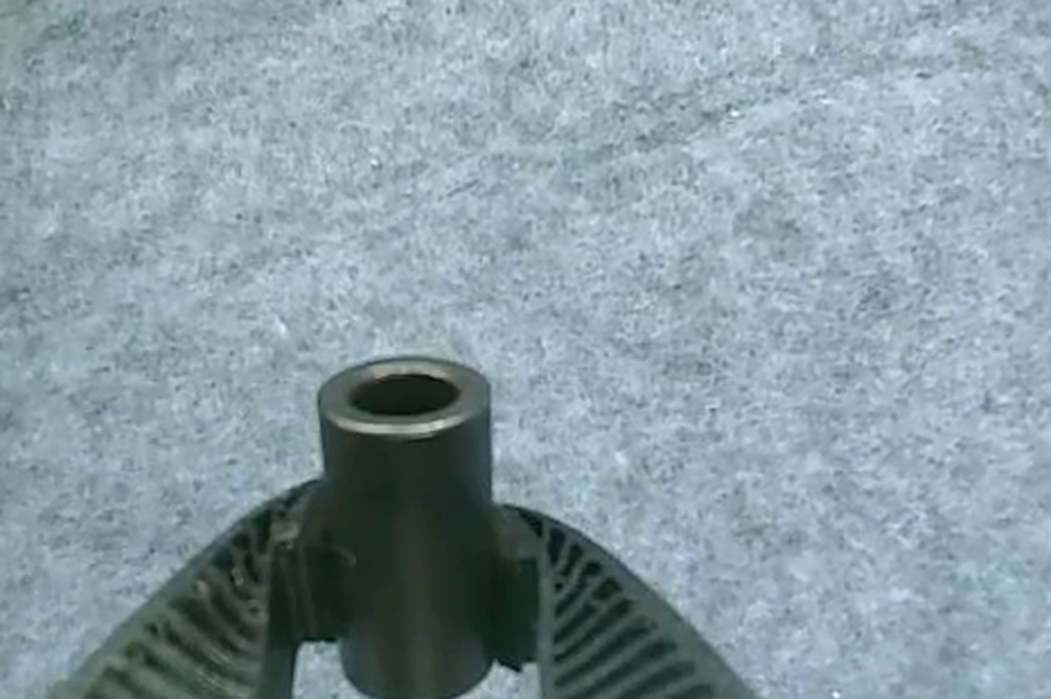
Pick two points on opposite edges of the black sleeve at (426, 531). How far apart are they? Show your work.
Actual size ≈ 2.1 cm
Endpoints: (303, 531), (497, 531)
Size in pixels = 497 − 303 = 194 px
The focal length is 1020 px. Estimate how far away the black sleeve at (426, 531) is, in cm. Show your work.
Distance from the camera = focal length × actual size ÷ size in pixels = 1020 × 2.1 ÷ 194 = 11.0 cm
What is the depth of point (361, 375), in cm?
11.4
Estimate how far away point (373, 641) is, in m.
0.112
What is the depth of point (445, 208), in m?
0.183
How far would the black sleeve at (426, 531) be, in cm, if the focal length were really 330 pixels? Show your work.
Distance from the camera = focal length × actual size ÷ size in pixels = 330 × 2.1 ÷ 194 = 3.6 cm
